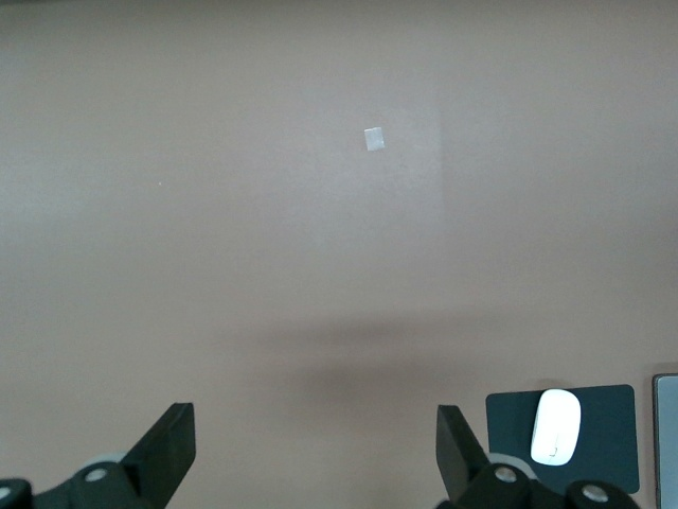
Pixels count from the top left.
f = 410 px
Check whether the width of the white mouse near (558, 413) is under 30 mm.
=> no
